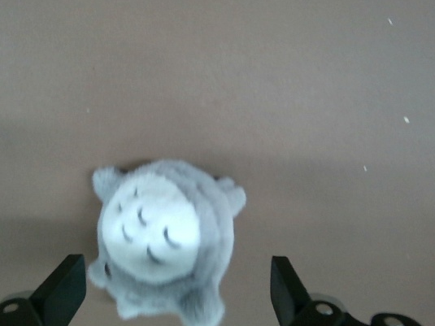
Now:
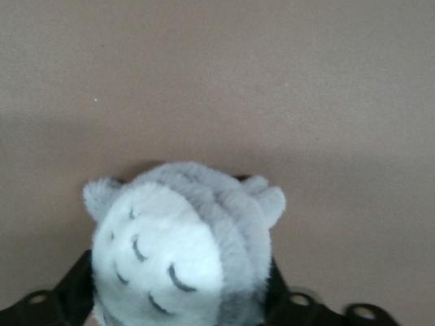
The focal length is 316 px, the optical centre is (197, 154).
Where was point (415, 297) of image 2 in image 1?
[341, 266]
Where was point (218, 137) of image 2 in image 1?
[184, 140]
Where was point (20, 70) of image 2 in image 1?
[26, 86]
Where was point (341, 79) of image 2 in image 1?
[280, 95]
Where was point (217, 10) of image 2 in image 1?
[184, 41]
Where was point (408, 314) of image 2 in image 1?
[335, 279]
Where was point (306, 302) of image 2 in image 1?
on the gripper
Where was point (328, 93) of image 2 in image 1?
[270, 106]
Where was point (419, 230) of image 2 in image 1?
[342, 213]
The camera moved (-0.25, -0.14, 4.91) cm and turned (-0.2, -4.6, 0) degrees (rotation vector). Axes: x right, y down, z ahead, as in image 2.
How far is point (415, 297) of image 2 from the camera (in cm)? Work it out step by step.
Match in image 1: (341, 266)
Lens distortion: small
With the camera's turn undone = (341, 266) rotated by (0.2, 4.6, 0) degrees = (373, 269)
Parallax in x = 373 − 415 = -42 px
Pixels from centre = 373 − 197 = 176 px
Depth = (focal length × move right − pixels from centre × move ahead) ÷ parallax = (316 × (-0.25) − 176 × 4.91) ÷ (-42) = (-79 − 864.16) ÷ (-42) = -943.16 ÷ (-42) = 22.5 cm
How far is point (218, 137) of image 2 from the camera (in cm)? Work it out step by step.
Match in image 1: (184, 140)
Lens distortion: small
With the camera's turn undone = (184, 140) rotated by (0.2, 4.6, 0) degrees = (209, 139)
Parallax in x = 209 − 218 = -9 px, too small to triangulate
Depth by eye ≈ 18.1 cm
